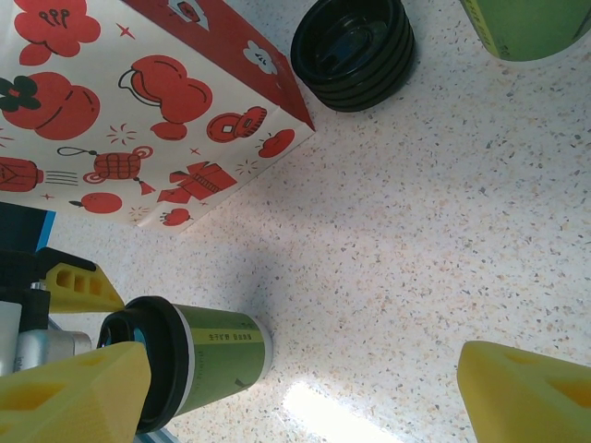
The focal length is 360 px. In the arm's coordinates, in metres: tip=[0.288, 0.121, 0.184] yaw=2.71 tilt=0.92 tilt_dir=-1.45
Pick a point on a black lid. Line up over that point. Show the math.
Black lid: at (150, 322)
Spot straight below the gripper: (459, 339)
Error right in the picture ≈ -0.158 m
Error up in the picture ≈ 0.012 m
Picture right, in the arm's axes = (cos(yaw), sin(yaw)) = (cos(2.71), sin(2.71)) = (-0.908, 0.418)
Picture up, in the arm's axes = (-sin(yaw), cos(yaw)) = (-0.418, -0.908)
Move = error right * picture right + error up * picture up = -0.158 * (-0.908, 0.418) + 0.012 * (-0.418, -0.908) = (0.138, -0.077) m
Goal = tip + move = (0.288, 0.121) + (0.138, -0.077) = (0.426, 0.044) m
Length of the move = sqrt(0.138^2 + (-0.077)^2) = 0.158 m
Lined up before the move (within 0.02 m)? 0.158 >= 0.02, so no
